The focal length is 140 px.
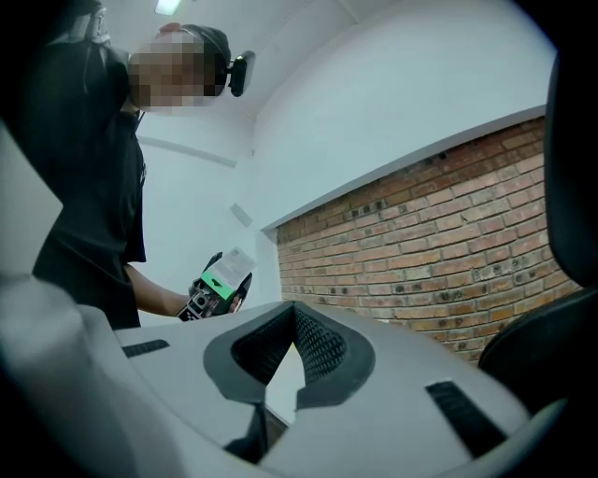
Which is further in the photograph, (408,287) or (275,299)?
(275,299)

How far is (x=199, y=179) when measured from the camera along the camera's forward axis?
40.27 inches

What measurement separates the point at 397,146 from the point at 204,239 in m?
1.315

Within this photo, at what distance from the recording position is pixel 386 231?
0.621 m

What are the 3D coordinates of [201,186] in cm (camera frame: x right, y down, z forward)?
(-83.0, -42.2, 102.7)

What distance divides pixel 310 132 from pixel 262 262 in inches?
41.44

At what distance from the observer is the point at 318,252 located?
913 mm

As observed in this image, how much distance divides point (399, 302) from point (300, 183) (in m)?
0.851

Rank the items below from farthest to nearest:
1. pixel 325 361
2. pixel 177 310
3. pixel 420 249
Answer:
pixel 420 249, pixel 177 310, pixel 325 361

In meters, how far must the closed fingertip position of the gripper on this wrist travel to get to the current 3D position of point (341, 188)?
0.683

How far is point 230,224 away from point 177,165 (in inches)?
27.71

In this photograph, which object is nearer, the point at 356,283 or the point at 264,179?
the point at 356,283

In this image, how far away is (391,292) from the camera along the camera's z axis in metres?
0.568

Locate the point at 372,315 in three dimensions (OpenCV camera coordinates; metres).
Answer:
(0.372, 0.403, 0.615)

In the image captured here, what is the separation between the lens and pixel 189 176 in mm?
963

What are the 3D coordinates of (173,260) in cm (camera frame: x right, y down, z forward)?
(-87.6, 17.0, 78.7)

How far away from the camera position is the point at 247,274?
0.298 metres

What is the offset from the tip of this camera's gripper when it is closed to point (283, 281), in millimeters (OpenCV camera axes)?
(-122, 331, 1040)

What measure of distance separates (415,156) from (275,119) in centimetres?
139.2

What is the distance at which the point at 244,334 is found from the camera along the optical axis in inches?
2.43

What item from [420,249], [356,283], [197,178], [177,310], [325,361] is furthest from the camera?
[197,178]

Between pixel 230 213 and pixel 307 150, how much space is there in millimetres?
814

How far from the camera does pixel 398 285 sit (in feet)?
1.809

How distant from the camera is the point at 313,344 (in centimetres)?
7.7

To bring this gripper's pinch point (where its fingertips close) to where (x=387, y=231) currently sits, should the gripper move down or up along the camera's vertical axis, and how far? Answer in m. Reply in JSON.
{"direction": "up", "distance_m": 0.071}

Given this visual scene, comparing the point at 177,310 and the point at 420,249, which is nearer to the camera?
the point at 177,310

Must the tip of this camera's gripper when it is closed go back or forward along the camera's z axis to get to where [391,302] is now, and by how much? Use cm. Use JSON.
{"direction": "forward", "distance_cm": 45.6}
